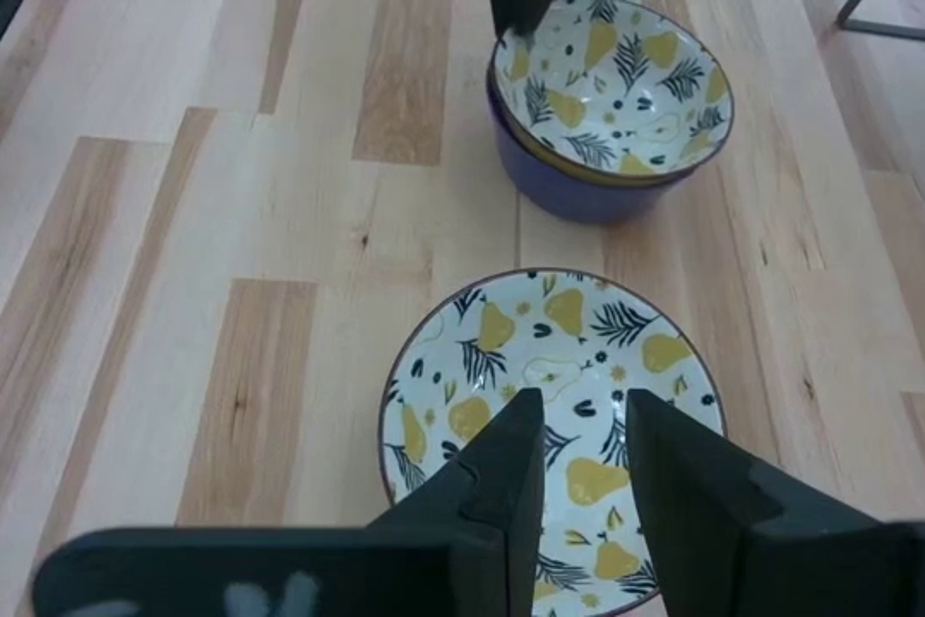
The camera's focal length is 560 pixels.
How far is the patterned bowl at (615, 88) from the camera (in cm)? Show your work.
Physical size ≈ 11.5 cm
Opposite edges: (499, 89), (730, 89)
Size in pixels = 730 - 499 = 231 px
Distance from the camera = focal length × physical size / size in pixels = 560 × 11.5 / 231 = 27.9 cm
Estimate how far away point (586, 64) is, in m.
0.302
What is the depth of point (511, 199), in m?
0.300
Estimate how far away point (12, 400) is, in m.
0.218
